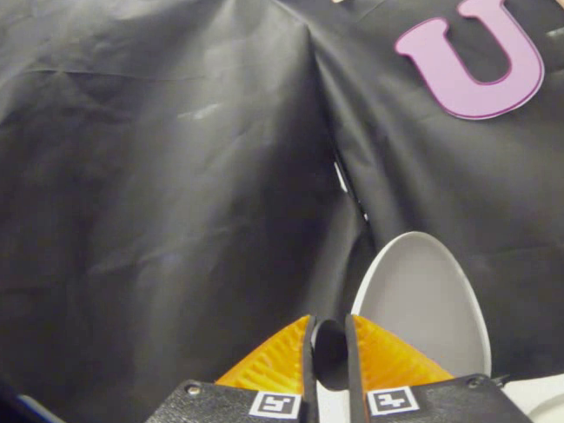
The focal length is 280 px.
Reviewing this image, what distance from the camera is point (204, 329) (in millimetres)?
354

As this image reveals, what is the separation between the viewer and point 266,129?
1.704ft

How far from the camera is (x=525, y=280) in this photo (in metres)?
0.391

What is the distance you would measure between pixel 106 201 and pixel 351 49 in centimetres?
70.3

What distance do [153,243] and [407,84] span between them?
0.632 m

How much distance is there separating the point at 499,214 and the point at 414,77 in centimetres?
39.8

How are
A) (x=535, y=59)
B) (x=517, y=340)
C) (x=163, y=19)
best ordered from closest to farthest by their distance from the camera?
(x=535, y=59), (x=517, y=340), (x=163, y=19)

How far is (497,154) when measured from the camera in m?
0.415

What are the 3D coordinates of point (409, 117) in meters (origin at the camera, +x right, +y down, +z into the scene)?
(0.278, -0.239, 0.542)

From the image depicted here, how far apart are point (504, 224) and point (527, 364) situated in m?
0.427

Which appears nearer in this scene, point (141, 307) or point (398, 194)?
point (141, 307)

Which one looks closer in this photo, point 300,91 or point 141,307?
point 141,307

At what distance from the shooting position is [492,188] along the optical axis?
1.432ft

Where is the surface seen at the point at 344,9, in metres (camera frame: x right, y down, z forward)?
(0.147, -0.678, 0.600)

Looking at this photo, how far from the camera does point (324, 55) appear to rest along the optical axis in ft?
2.141

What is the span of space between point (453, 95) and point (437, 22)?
22.6cm

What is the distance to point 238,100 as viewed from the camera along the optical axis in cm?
53.1

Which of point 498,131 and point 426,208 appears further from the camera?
point 426,208

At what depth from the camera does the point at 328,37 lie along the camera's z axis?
650mm

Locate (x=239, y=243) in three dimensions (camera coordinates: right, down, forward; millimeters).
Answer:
(-65, 56, 418)

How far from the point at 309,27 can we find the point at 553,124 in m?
0.750

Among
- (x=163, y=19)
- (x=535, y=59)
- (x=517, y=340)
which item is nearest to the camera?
(x=535, y=59)

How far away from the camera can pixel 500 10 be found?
29.3cm
